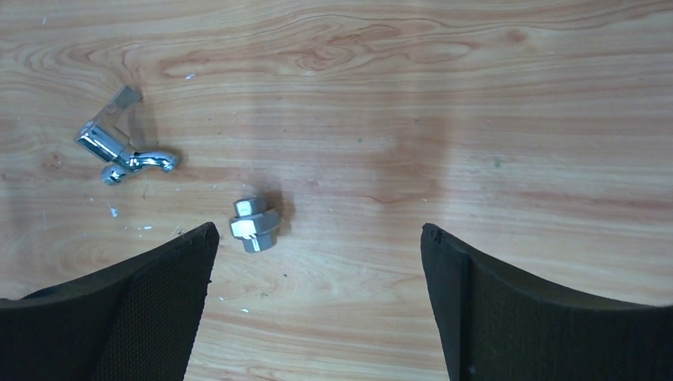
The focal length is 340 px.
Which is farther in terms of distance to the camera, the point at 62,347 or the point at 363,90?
the point at 363,90

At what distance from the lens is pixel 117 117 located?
28.9 centimetres

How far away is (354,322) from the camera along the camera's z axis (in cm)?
29.7

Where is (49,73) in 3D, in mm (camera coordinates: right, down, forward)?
(-278, -113, 331)

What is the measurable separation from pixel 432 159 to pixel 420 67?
2.74 inches

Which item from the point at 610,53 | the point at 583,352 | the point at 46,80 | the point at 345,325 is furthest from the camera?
the point at 46,80

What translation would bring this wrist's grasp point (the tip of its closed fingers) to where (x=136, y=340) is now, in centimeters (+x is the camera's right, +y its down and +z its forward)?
(-4.5, 2.0, -6.1)

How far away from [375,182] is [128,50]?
0.253m

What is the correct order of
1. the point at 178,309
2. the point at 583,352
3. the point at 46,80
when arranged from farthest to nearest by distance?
the point at 46,80
the point at 178,309
the point at 583,352

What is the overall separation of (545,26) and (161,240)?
365 millimetres

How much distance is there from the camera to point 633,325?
47 mm

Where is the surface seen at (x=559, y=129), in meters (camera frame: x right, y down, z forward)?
(0.158, -0.041, 0.237)

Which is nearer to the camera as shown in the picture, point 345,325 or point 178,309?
point 178,309

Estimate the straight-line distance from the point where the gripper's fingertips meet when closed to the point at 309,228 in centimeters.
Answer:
14.5

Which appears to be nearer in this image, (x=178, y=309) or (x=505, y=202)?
(x=178, y=309)

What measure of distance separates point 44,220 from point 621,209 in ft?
1.729

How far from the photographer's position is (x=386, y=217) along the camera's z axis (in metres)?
0.275

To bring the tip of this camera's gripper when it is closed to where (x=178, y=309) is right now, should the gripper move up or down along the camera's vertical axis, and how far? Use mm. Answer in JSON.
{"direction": "down", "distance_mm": 21}

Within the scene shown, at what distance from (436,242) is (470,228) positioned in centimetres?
14.7

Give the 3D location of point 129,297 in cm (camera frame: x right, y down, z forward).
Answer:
(-5.1, 2.7, 8.5)

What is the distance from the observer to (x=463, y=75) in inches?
9.66

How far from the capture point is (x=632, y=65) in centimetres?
22.1

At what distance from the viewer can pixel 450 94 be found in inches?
9.82

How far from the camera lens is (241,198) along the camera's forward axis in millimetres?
304

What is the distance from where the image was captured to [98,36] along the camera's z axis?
31.1 cm

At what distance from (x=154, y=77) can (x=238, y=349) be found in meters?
0.267

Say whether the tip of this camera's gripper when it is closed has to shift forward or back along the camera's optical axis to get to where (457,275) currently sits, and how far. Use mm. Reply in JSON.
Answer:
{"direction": "back", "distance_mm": 41}
